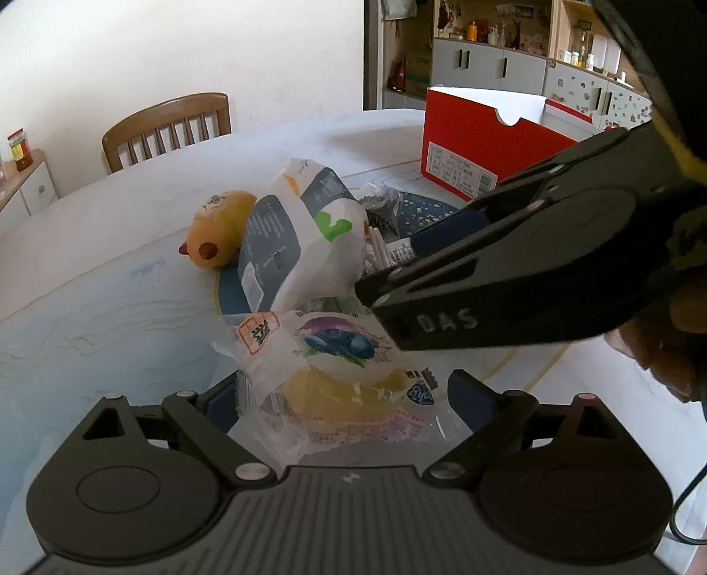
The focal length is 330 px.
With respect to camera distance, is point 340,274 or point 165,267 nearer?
point 340,274

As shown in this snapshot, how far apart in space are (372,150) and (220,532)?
46.7 centimetres

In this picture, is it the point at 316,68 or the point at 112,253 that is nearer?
the point at 112,253

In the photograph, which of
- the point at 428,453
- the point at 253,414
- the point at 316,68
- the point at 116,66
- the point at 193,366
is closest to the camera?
the point at 253,414

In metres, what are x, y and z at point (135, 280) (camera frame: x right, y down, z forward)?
(-0.183, -0.013, 0.240)

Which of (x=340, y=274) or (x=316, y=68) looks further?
(x=316, y=68)

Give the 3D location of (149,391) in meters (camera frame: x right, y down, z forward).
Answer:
(-0.121, 0.058, 0.166)

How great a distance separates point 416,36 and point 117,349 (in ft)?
10.220

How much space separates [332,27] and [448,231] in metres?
1.298

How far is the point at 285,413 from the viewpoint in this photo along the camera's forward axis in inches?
4.81

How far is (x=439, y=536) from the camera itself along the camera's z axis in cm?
4.1

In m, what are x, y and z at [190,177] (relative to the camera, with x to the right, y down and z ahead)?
(-0.216, -0.160, 0.391)

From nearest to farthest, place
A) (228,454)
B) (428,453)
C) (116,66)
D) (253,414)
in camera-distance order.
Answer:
(228,454) < (253,414) < (428,453) < (116,66)

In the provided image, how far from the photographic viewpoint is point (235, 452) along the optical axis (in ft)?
0.216

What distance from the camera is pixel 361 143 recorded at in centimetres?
46.2

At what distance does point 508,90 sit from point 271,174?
7.003ft

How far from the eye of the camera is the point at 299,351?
0.420 ft

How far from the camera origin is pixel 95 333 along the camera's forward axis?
0.643 ft

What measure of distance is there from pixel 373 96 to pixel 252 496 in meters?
3.368

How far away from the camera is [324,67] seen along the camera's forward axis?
3.538ft

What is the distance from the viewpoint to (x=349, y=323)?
0.486ft

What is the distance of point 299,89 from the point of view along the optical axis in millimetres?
1094

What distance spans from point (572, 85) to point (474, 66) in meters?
0.768
